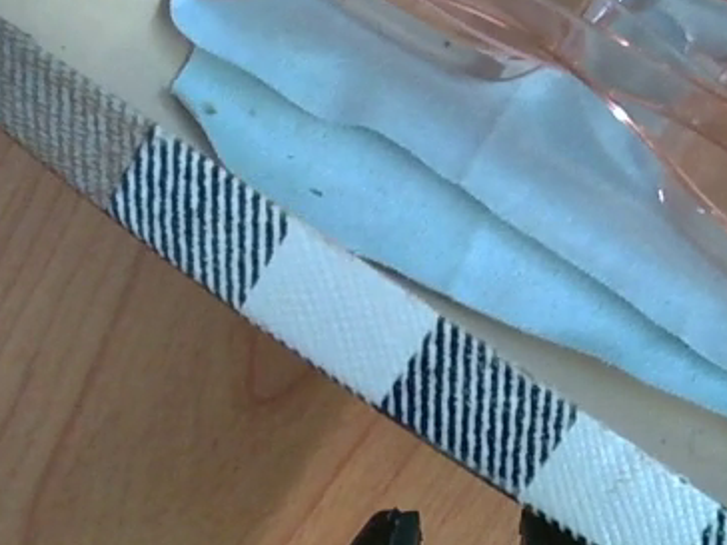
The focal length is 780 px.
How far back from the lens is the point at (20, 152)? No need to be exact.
about 14 cm

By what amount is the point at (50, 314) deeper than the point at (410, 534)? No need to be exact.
about 5 cm

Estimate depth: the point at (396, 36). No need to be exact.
about 12 cm

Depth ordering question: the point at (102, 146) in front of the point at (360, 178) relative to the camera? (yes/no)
yes

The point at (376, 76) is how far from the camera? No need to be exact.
about 12 cm

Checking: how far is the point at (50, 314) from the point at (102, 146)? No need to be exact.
about 8 cm

